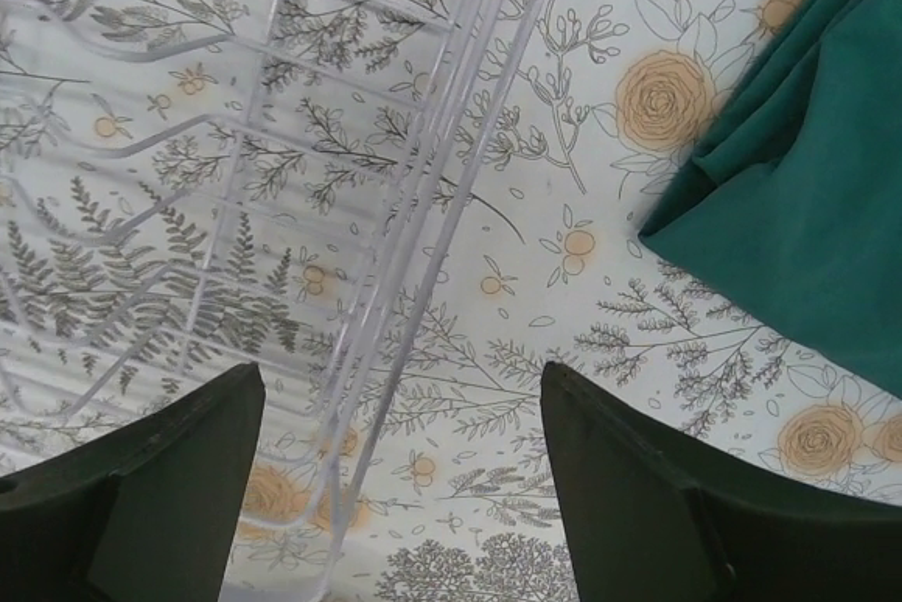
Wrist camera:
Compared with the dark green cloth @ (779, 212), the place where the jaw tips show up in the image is lower.
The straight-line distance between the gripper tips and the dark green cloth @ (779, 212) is 6.2 in.
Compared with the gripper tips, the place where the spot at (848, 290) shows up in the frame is higher.
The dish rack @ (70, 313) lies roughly 7.9 in from the fingertips.
